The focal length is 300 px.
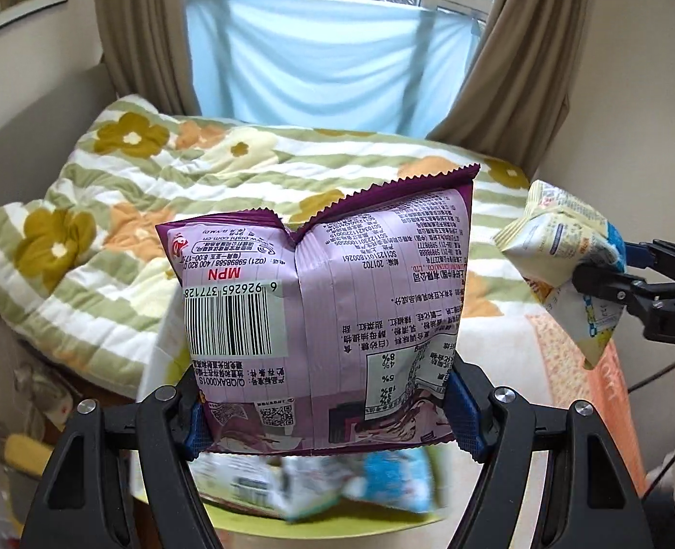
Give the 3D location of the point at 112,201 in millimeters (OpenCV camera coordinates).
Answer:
(-724, -224, 736)

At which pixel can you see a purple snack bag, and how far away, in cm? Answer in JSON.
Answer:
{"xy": [321, 309], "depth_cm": 7.9}

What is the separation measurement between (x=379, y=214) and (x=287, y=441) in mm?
82

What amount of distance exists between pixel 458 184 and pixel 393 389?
7.2 cm

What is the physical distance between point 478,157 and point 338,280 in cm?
143.9

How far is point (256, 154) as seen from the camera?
3.341ft

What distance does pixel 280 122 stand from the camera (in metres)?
1.311

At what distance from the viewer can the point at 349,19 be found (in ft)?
3.203

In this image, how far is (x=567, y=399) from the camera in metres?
0.364

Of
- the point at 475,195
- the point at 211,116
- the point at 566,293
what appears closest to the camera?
the point at 566,293

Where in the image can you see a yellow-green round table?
[317, 526]

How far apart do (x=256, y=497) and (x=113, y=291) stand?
0.695 meters

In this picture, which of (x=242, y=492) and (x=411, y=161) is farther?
(x=411, y=161)

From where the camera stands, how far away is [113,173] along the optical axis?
77.2 cm

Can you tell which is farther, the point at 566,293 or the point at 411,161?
the point at 411,161

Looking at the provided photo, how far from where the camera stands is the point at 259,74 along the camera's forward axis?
113.6 cm

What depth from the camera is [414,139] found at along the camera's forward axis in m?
1.206

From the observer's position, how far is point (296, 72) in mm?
1144

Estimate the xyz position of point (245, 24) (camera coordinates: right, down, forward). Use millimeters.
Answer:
(-424, -1133, 955)
